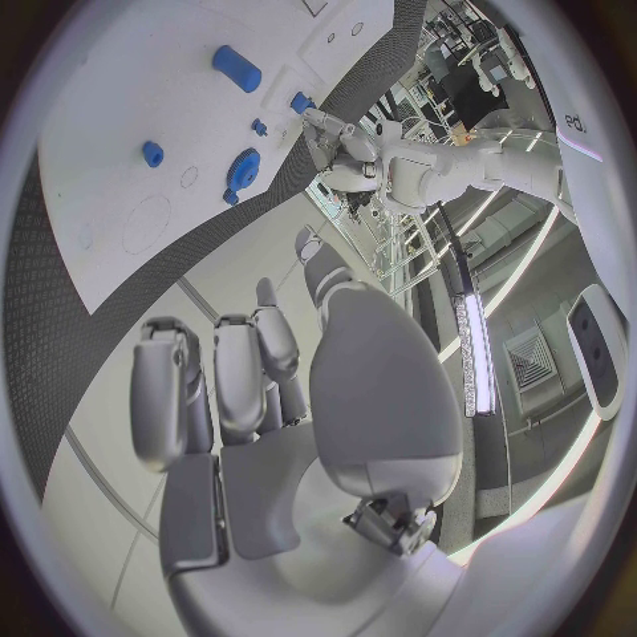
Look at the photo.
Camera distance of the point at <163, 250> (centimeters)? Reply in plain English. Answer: Seen from the camera, the point at <163, 250> lies at a depth of 20 cm.
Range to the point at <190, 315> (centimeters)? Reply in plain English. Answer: From the lens, the point at <190, 315> is about 90 cm away.
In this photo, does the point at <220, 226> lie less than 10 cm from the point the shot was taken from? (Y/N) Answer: N
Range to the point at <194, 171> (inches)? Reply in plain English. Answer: From the lens, the point at <194, 171> is about 6 in away.
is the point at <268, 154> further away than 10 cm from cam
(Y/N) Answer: Y
